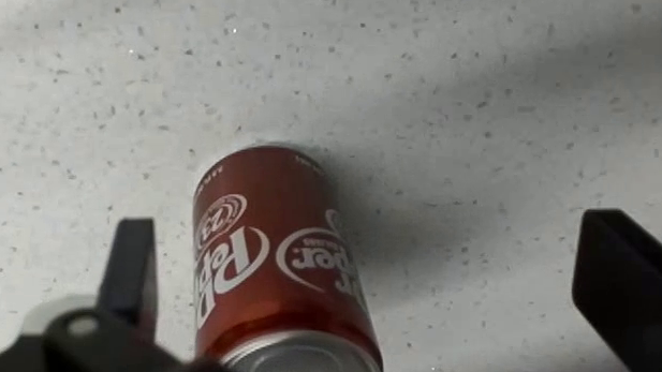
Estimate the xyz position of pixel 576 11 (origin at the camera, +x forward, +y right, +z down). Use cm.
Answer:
(29.5, 8.7, -6.3)

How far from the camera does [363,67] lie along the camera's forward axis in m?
0.29

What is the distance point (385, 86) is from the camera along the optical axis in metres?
0.30

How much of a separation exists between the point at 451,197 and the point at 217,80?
0.11m

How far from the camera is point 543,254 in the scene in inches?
14.08

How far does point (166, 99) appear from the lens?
0.940 feet

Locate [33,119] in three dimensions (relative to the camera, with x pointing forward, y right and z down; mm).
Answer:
(281, -111, -25)

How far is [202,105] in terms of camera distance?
291 mm

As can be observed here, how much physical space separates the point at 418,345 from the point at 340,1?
0.18 m

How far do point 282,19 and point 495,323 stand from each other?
182mm

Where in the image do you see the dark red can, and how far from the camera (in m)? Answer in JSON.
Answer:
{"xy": [271, 253], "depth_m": 0.245}

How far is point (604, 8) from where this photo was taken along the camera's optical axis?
296 mm

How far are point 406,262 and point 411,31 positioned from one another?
10.7cm

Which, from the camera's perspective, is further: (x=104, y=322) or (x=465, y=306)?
(x=465, y=306)

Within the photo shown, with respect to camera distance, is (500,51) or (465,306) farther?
(465,306)

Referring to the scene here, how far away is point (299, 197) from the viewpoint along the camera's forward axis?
274 mm

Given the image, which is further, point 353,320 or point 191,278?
point 191,278

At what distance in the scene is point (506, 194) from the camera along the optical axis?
1.104ft
